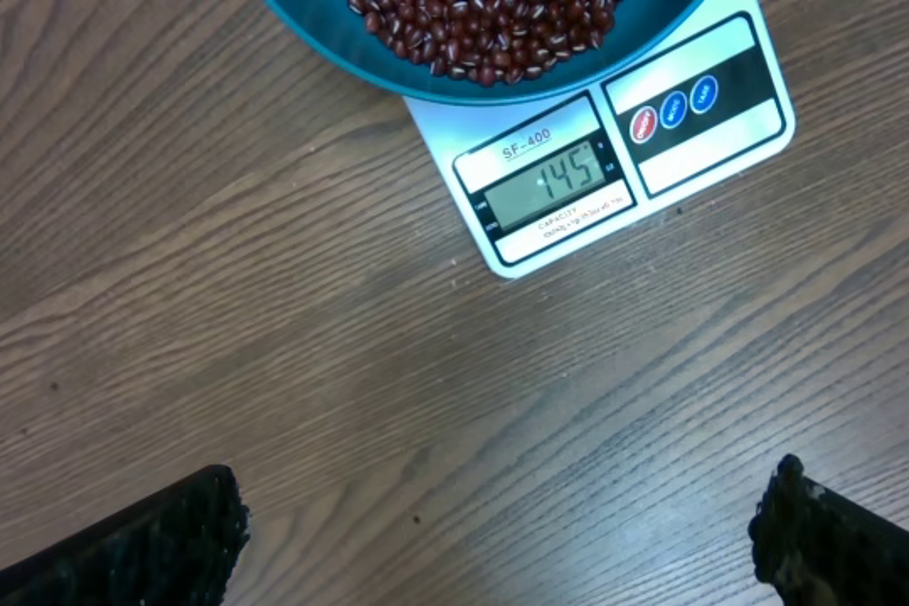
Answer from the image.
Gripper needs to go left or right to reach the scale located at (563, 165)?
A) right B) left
A
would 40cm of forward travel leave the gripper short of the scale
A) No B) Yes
A
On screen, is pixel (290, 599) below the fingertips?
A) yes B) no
A
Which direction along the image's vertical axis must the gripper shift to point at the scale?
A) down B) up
B
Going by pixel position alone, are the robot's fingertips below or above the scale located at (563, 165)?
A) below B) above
A
